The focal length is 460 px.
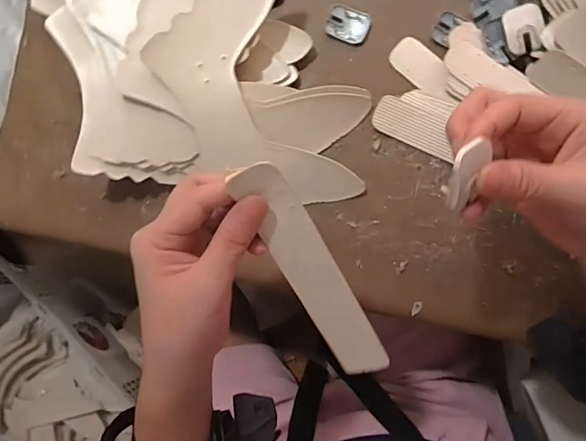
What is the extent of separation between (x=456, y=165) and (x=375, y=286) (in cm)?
20.1

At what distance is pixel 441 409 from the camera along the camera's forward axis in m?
0.534

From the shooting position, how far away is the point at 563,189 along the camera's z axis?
239 millimetres

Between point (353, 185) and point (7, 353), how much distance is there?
87.9 cm

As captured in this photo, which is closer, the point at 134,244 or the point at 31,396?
the point at 134,244

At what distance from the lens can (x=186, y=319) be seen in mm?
267

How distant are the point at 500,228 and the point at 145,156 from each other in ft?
1.054

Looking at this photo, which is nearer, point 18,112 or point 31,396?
point 18,112

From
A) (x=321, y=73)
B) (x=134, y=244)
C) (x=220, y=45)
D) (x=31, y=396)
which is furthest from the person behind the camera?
(x=31, y=396)

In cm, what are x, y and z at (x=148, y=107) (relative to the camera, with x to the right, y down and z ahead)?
(-12.7, -9.9, 40.4)

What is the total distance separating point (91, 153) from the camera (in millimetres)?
412

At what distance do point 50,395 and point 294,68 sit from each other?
34.43 inches

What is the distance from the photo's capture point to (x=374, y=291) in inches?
16.36

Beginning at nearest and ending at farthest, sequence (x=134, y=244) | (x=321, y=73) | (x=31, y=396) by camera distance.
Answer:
(x=134, y=244)
(x=321, y=73)
(x=31, y=396)

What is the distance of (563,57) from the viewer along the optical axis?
1.233ft

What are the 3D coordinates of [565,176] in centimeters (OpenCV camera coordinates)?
(14.2, -2.3, 23.9)

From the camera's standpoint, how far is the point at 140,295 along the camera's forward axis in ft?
0.892

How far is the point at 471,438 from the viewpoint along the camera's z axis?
50.7 centimetres

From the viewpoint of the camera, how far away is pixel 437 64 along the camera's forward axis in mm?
417

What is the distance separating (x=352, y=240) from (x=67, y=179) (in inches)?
11.40

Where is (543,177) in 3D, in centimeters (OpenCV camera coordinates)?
(13.2, -2.3, 24.2)

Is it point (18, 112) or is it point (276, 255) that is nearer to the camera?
point (276, 255)

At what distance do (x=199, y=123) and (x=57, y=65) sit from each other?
0.175 m
